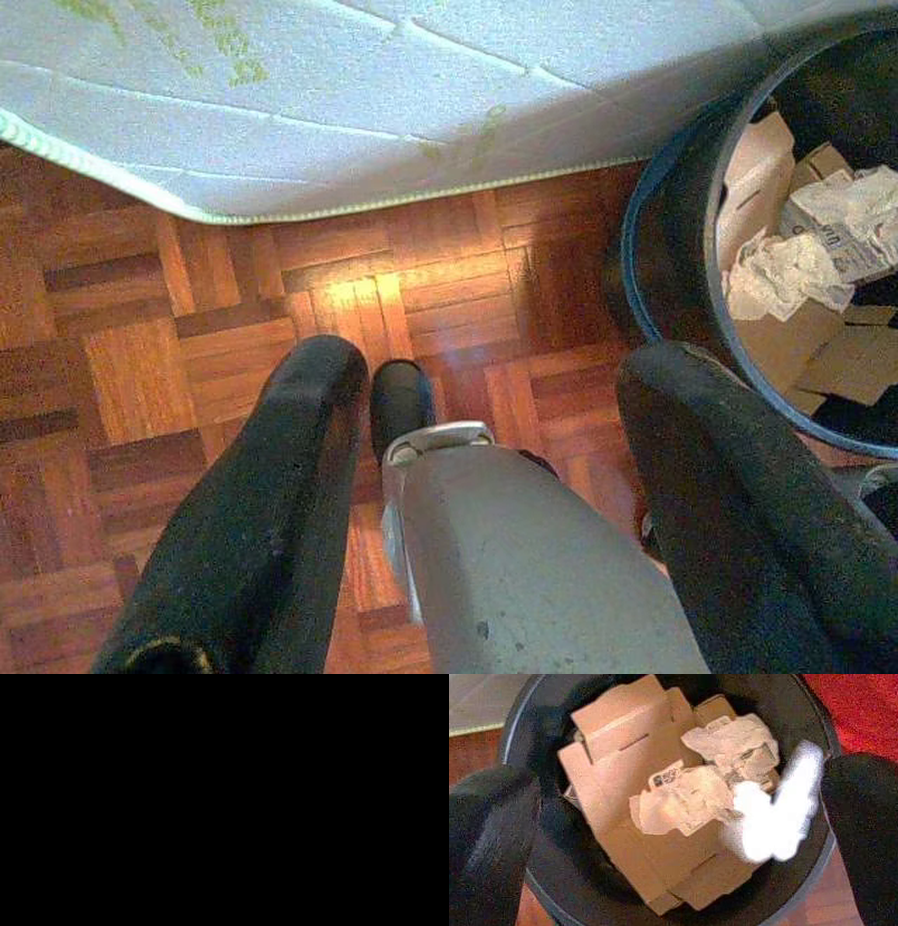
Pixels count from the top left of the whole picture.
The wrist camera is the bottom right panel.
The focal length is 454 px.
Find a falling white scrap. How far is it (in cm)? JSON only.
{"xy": [780, 816], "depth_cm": 40.7}
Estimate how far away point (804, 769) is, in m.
0.40
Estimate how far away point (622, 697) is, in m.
0.46
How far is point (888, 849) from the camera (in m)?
0.08
